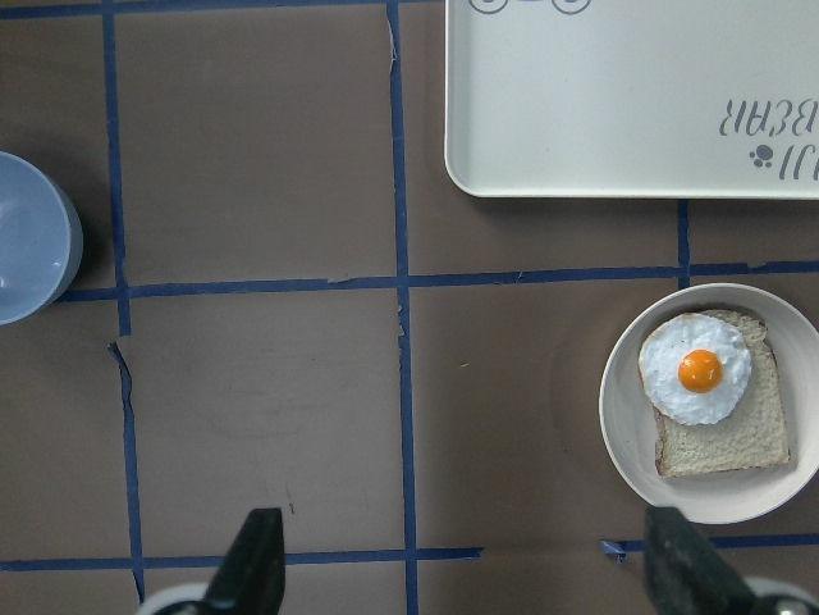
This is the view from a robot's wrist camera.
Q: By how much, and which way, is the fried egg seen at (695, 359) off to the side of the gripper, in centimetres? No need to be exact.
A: 22 cm right
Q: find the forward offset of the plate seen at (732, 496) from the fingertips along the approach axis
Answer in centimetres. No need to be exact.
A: roughly 33 cm
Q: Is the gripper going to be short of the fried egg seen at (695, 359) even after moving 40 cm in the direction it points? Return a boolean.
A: false
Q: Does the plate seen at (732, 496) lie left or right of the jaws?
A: right
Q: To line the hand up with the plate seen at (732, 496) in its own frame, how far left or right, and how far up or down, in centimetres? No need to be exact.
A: 26 cm right, then 14 cm down
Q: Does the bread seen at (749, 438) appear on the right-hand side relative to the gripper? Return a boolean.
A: true
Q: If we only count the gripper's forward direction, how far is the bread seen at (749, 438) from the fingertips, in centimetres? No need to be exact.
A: roughly 33 cm
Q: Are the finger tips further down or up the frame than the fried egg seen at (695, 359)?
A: down
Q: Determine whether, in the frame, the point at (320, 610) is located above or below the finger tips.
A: below
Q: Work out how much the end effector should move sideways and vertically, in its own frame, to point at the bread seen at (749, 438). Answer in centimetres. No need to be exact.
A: 27 cm right, then 9 cm down
